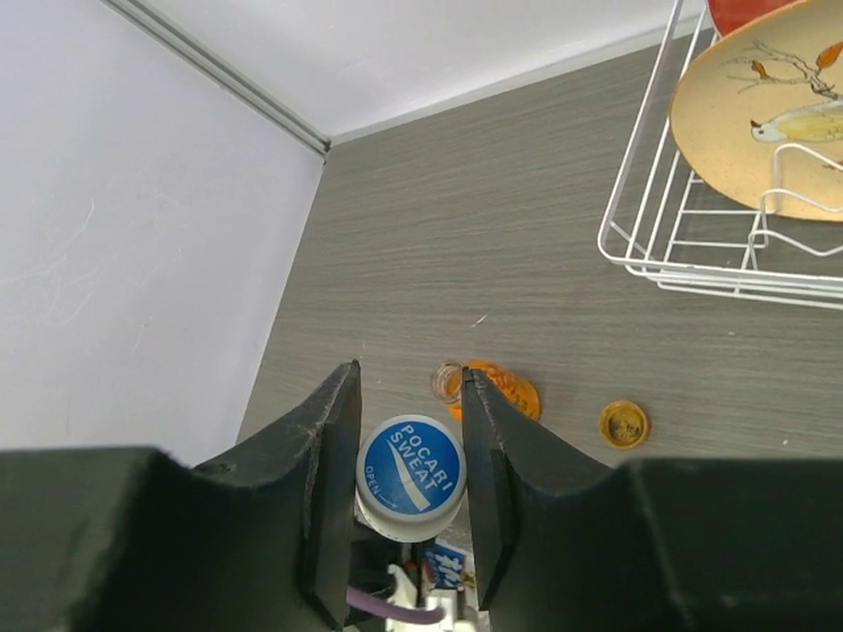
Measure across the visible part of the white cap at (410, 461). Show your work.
True size: about 3.1 cm
Opposite edges: (410, 415), (410, 541)
Size in pixels = 541 - 415 = 126 px
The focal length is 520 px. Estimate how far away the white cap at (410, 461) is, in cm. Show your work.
Depth = focal length * true size / size in pixels = 520 * 3.1 / 126 = 12.8 cm
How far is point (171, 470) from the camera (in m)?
0.03
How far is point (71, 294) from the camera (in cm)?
71.5
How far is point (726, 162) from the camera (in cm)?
38.6
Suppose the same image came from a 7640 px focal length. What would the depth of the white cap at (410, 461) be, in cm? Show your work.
Depth = focal length * true size / size in pixels = 7640 * 3.1 / 126 = 188.0 cm
